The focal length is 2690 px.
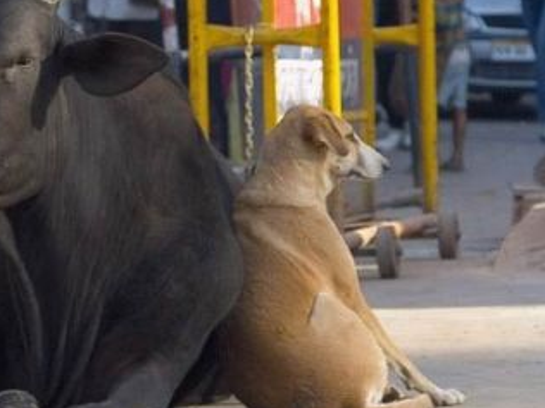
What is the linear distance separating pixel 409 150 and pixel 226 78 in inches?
165

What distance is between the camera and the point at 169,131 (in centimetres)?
799

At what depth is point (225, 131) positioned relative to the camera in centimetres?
1608

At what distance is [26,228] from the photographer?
7.64m

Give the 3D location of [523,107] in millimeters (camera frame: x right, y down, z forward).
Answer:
(2184, -841, 23552)

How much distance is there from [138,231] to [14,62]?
26.7 inches

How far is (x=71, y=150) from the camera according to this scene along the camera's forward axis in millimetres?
7715

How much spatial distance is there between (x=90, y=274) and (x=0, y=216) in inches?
13.0

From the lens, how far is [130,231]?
25.7 feet

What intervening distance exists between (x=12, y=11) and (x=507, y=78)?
1518 centimetres

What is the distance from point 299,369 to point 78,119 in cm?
96

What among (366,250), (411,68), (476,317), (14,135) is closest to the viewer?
(14,135)

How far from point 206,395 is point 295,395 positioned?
43 cm

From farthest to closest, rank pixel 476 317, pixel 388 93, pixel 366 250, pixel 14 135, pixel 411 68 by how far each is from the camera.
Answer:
pixel 388 93 → pixel 411 68 → pixel 366 250 → pixel 476 317 → pixel 14 135

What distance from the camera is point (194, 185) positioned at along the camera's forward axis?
797 cm

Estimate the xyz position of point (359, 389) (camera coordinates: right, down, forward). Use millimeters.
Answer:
(251, 537, 7780)

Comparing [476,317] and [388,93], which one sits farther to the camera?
[388,93]

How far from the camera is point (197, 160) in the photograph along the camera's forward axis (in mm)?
8029

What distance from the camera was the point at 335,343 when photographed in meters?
7.76

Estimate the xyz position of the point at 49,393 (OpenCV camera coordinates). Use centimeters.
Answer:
(-64, 54, 766)

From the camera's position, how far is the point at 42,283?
7.69 m

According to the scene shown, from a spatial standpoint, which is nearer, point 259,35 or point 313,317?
point 313,317

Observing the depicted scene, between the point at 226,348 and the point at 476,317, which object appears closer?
the point at 226,348
